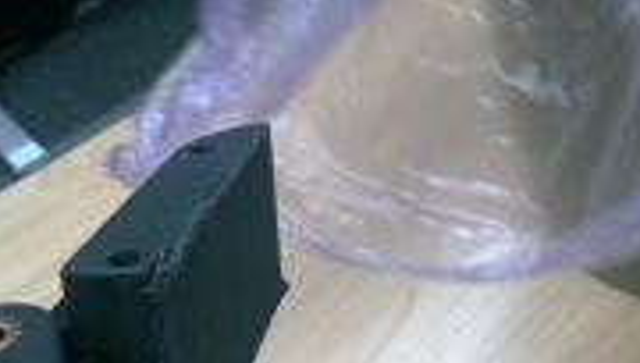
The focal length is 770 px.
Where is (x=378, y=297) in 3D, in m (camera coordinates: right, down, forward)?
(0.026, 0.049, 0.331)

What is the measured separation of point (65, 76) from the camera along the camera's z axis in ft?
6.475

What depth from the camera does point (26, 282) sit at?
1.316ft

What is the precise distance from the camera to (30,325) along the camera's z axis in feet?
0.248

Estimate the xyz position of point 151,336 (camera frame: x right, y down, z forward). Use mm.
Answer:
(-15, 14, 76)

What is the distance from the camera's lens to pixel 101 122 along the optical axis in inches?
69.96

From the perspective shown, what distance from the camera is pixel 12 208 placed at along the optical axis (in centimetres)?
45.1

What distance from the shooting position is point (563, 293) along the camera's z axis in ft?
0.993

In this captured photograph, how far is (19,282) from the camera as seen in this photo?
0.403 metres

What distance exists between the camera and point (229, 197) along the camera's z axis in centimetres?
9.2

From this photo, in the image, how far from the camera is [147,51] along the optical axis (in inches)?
77.70
